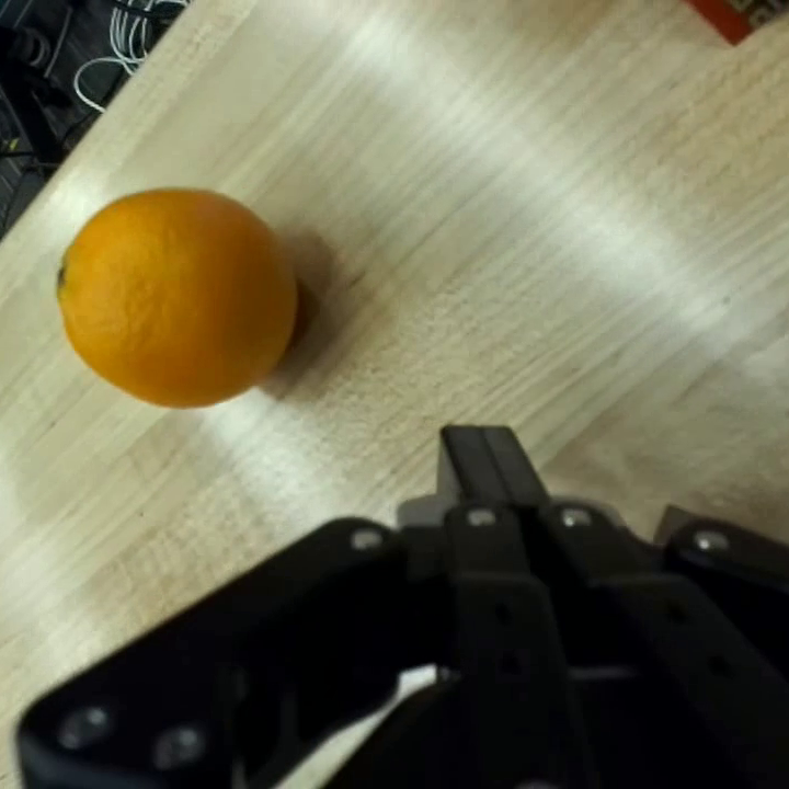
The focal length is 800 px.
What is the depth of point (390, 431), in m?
0.21
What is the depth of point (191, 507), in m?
0.24
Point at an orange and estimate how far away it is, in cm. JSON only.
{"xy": [180, 297], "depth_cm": 17.4}
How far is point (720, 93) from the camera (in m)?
0.16
